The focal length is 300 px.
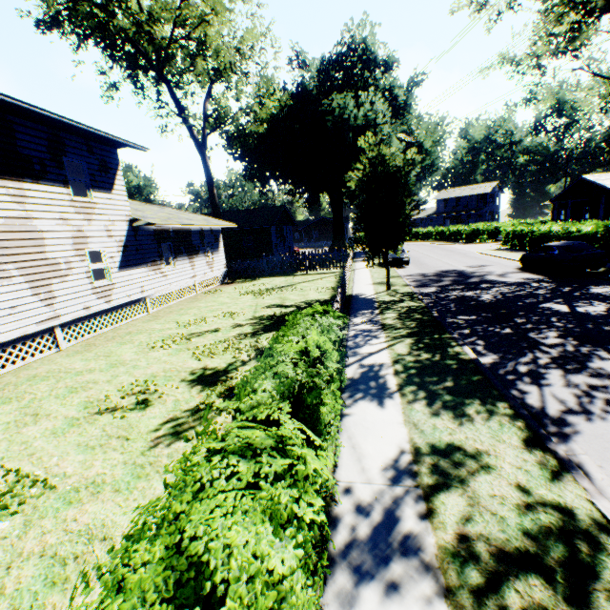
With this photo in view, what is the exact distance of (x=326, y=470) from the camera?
247 cm

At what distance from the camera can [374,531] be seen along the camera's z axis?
11.5 feet

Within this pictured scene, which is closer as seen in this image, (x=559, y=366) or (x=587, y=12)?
(x=559, y=366)

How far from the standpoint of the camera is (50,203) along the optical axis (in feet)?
36.7

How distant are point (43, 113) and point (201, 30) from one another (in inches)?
777

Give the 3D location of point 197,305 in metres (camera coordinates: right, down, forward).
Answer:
(-6.09, 0.03, 17.31)

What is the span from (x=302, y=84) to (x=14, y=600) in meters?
48.3

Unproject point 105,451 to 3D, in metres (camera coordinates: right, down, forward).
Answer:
(-3.58, 2.62, 5.46)

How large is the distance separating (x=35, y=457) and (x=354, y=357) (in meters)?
6.87

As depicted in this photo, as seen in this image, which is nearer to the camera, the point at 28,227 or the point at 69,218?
the point at 28,227

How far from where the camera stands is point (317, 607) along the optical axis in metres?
2.26

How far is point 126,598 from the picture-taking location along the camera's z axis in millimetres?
1666

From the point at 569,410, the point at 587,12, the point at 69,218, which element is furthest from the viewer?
the point at 587,12

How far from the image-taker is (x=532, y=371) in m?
6.91

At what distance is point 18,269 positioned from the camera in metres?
10.0

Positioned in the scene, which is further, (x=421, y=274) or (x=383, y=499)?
(x=421, y=274)

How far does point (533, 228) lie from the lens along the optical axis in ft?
87.5

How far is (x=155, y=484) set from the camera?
4598 mm

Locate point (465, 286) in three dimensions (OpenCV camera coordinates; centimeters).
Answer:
(844, -98, 1603)

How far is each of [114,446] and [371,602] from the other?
16.1ft

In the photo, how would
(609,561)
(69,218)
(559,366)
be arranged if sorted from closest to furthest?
1. (609,561)
2. (559,366)
3. (69,218)

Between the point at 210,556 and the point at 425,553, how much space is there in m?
2.67

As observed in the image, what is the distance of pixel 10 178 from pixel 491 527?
14.9m
